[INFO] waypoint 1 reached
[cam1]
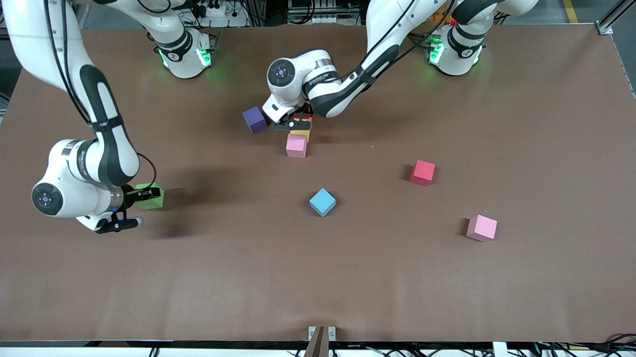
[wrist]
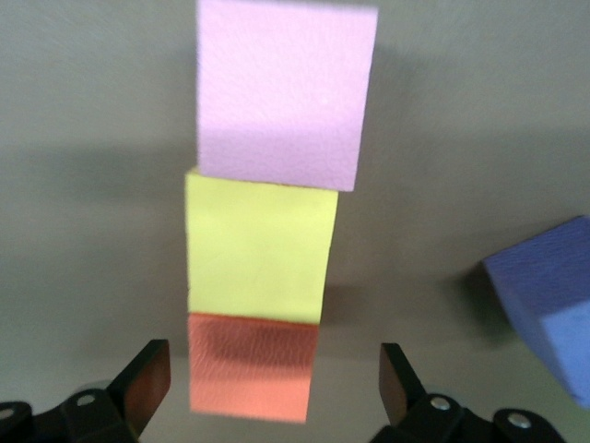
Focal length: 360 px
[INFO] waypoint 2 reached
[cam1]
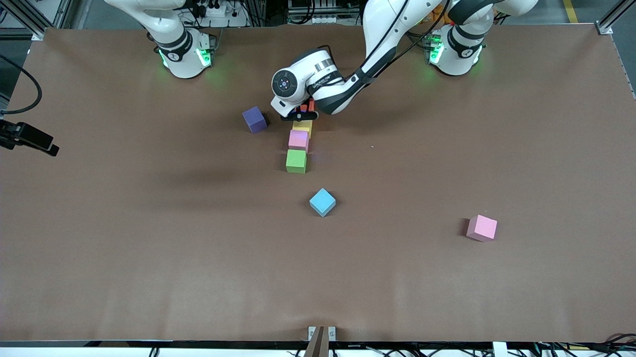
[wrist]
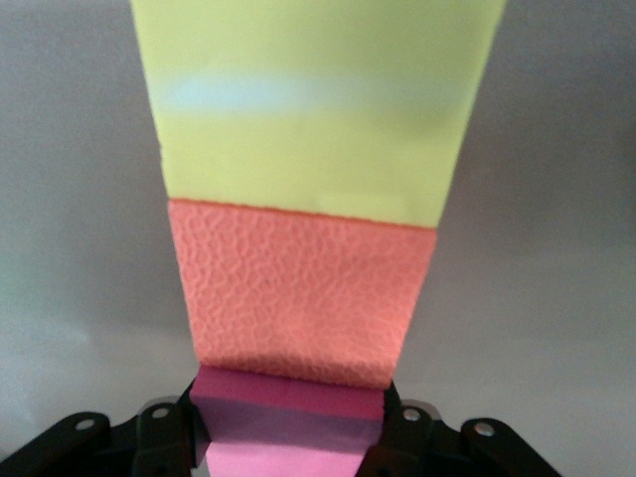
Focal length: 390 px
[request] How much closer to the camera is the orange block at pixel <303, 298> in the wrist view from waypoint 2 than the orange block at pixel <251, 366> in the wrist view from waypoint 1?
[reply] 2.6 inches
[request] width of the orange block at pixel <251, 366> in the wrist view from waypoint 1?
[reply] 2.3 inches
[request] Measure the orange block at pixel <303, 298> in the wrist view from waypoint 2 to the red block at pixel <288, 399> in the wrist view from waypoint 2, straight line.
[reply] 1.3 inches
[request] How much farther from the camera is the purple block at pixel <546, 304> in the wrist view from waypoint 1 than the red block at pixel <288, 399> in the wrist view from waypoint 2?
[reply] 1.9 inches
